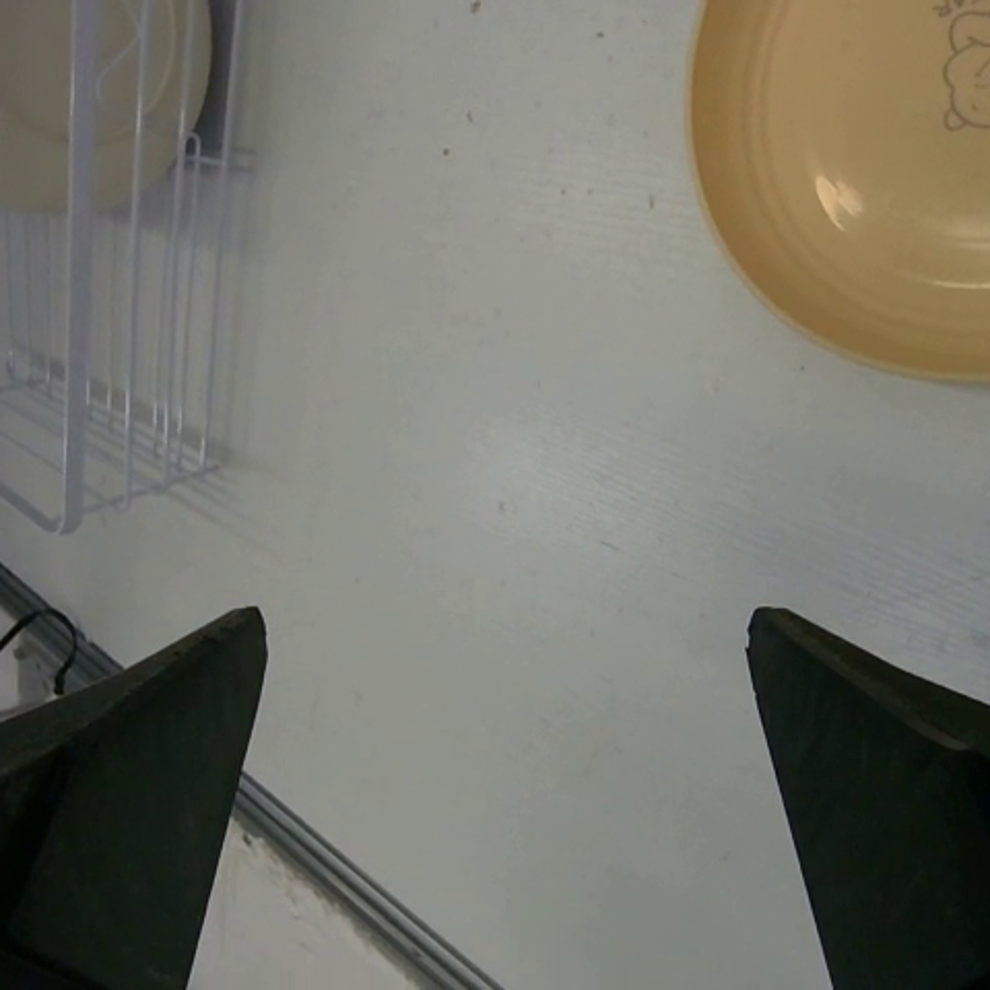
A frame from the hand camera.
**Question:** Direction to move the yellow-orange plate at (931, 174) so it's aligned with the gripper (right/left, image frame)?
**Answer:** left

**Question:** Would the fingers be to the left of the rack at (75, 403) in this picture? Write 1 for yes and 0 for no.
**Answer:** 0

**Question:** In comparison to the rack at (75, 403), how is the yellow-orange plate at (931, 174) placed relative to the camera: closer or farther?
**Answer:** closer

